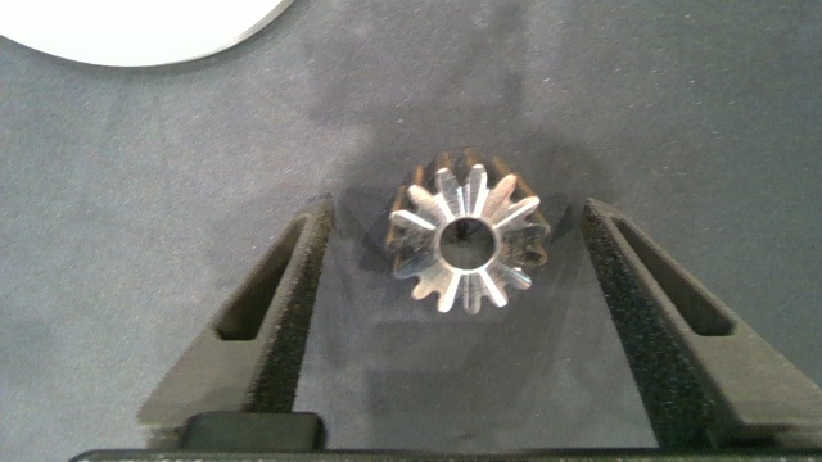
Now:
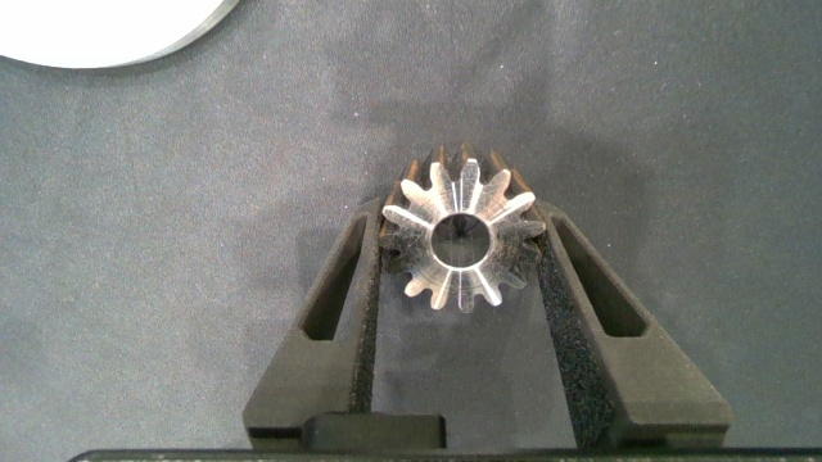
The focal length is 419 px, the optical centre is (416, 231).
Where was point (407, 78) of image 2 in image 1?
[453, 87]
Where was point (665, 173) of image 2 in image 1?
[695, 185]
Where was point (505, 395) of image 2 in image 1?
[528, 398]
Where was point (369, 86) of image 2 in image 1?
[415, 93]
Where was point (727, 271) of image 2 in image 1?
[747, 279]
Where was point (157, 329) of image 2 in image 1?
[179, 331]
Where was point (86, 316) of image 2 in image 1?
[105, 317]
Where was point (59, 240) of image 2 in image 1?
[82, 239]
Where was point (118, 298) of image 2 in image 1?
[140, 299]
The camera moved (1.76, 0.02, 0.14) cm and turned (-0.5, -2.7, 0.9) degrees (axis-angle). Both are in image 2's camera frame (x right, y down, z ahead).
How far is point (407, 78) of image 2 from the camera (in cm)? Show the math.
Same point in image 1: (453, 87)
Lens distortion: small
With the camera's turn undone = (453, 87) rotated by (0.5, 2.7, -0.9) degrees = (471, 81)
Parallax in x = 471 - 407 = 64 px
Pixels from centre = 471 - 416 = 55 px
Depth = (focal length * move right - pixels from centre * move ahead) / parallax = (419 * 1.76 - 55 * 0.14) / 64 = (737.44 - 7.7) / 64 = 729.74 / 64 = 11.4 cm
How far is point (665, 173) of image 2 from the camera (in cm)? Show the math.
Same point in image 1: (695, 185)
Lens distortion: small
With the camera's turn undone = (695, 185) rotated by (0.5, 2.7, -0.9) degrees = (724, 175)
Parallax in x = 724 - 665 = 59 px
Pixels from centre = 724 - 416 = 308 px
Depth = (focal length * move right - pixels from centre * move ahead) / parallax = (419 * 1.76 - 308 * 0.14) / 59 = (737.44 - 43.12) / 59 = 694.32 / 59 = 11.8 cm
